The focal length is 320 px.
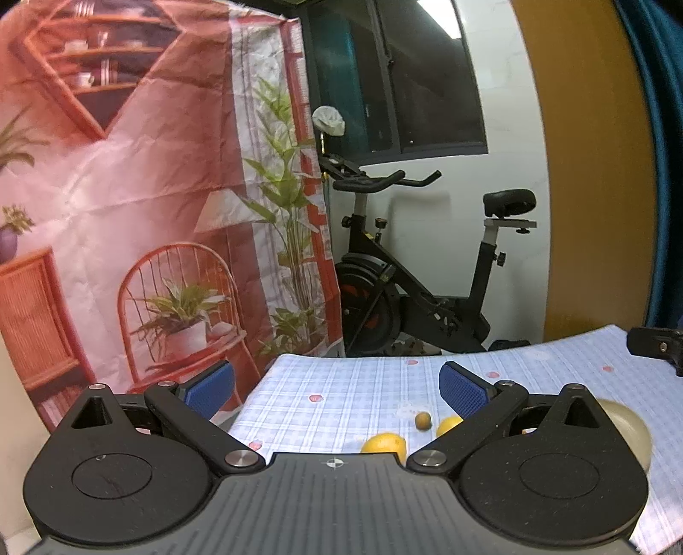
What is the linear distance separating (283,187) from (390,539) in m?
1.186

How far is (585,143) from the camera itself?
536 millimetres

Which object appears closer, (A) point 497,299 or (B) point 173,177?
(B) point 173,177

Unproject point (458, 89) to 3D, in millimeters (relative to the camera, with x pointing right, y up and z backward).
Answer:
(611, 969, -1292)

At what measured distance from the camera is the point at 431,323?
1.318 meters

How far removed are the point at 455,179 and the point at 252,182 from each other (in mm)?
900

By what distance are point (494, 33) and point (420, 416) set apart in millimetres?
1548

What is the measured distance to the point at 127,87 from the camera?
2.022 feet

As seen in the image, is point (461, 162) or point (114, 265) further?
point (461, 162)

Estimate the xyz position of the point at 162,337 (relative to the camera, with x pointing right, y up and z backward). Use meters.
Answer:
(-0.497, -0.155, -0.808)

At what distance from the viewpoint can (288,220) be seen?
1.175 metres

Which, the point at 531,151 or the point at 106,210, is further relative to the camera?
the point at 531,151

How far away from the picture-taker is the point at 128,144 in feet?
2.177

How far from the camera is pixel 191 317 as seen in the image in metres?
0.884

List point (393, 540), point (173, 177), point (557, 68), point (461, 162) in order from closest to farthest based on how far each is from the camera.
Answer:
point (393, 540)
point (557, 68)
point (173, 177)
point (461, 162)

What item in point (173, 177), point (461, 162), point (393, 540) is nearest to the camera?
point (393, 540)

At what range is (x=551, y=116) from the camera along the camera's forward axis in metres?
0.569

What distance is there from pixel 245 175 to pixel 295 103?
41.7 cm

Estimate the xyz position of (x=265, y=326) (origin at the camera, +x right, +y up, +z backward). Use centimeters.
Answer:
(-25.5, -15.4, -112.4)

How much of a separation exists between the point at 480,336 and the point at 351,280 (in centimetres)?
63.3

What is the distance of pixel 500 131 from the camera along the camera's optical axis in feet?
3.768

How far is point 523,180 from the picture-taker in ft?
3.824

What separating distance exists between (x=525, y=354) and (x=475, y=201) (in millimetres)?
916
